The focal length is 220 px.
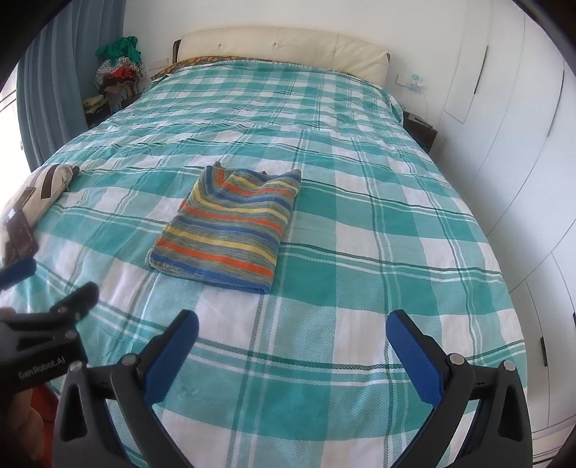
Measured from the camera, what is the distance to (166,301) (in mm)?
246

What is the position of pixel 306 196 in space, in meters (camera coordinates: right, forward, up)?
(0.029, 0.410, 0.094)

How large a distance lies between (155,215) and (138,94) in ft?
6.751

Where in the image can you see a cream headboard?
(281, 49)

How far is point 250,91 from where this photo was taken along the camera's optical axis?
1.012 m

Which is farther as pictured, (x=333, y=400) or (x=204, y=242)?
(x=204, y=242)

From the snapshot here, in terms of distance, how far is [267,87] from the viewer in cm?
103.7

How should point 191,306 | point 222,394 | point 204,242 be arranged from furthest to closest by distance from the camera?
point 204,242
point 191,306
point 222,394

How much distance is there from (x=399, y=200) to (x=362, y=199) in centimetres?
9.6

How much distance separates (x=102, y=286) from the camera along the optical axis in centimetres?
23.7

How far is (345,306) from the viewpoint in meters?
0.275

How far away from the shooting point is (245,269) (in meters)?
0.272

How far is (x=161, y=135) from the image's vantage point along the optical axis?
0.581 m

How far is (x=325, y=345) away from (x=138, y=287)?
0.259 meters

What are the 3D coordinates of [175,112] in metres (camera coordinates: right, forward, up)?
(-0.535, 0.784, 0.618)

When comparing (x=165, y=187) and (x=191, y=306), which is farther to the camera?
(x=165, y=187)

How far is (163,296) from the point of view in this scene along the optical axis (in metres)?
0.250

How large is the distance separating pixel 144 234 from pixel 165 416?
0.282 m
